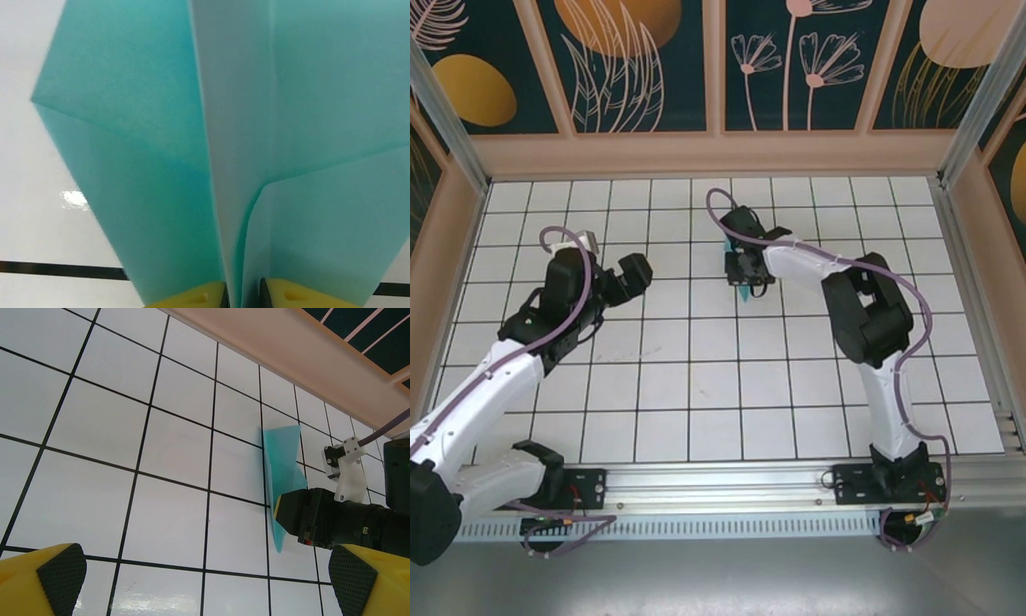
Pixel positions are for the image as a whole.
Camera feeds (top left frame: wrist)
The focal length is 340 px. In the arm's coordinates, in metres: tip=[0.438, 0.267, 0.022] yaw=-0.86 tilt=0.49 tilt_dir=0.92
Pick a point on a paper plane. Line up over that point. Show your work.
Paper plane: at (306, 93)
Going straight down, the gripper lands at: (245, 296)
Offset right in the image ≈ 0.018 m
Offset up in the image ≈ 0.056 m
Image right, in the arm's axes = (cos(yaw), sin(yaw)) = (cos(-0.86), sin(-0.86)) = (0.652, -0.758)
Image up, in the arm's axes = (-sin(yaw), cos(yaw)) = (0.758, 0.652)
Move = offset right × image right + offset up × image up = 0.018 × (0.652, -0.758) + 0.056 × (0.758, 0.652) = (0.054, 0.023) m
New position = tip + move = (0.438, 0.267) + (0.054, 0.023) = (0.492, 0.290) m
Length of the move = √(0.054² + 0.023²) = 0.059 m
Lined up before the move (within 0.02 m)? 0.059 ≥ 0.02, so no
